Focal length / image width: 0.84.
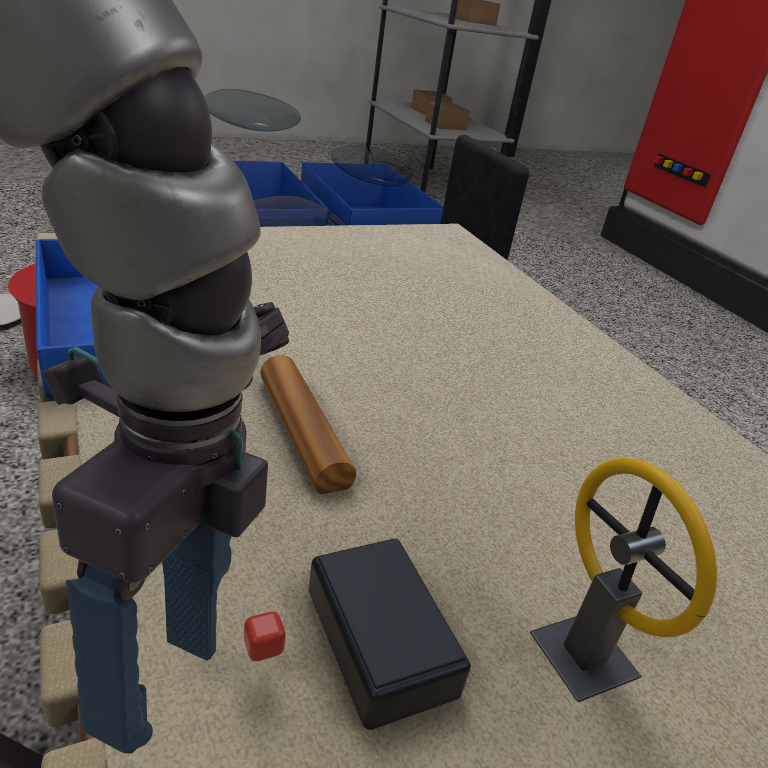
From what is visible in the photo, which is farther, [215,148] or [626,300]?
[626,300]

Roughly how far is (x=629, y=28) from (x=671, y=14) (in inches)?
20.13

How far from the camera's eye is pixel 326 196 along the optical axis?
3732 millimetres

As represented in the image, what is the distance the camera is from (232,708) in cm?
62.1

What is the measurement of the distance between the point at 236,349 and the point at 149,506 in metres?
0.085

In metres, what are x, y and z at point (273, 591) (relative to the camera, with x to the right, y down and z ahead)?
(-0.125, 0.235, 0.740)

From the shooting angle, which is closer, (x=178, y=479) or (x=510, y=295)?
(x=178, y=479)

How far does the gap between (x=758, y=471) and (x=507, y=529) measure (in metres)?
0.489

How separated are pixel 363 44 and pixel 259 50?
0.898m

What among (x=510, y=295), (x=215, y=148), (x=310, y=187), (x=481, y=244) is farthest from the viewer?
(x=310, y=187)

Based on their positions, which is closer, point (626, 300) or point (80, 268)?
point (80, 268)

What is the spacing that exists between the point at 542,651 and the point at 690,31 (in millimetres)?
4158

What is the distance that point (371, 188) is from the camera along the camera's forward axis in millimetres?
4329

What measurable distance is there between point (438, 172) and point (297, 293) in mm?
4420

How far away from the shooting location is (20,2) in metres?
0.226

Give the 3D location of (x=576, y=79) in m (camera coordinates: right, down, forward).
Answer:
(1.924, -3.044, 6.539)

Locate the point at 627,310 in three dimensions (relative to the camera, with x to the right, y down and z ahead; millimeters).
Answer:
(1326, -400, 3563)

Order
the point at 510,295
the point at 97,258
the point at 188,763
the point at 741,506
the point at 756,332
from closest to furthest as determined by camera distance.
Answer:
1. the point at 97,258
2. the point at 188,763
3. the point at 741,506
4. the point at 510,295
5. the point at 756,332

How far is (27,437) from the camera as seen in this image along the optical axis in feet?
6.761

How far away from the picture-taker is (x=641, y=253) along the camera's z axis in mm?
4274

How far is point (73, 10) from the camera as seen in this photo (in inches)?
9.09

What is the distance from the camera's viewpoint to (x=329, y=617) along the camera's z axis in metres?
0.684

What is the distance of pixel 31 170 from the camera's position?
4145mm
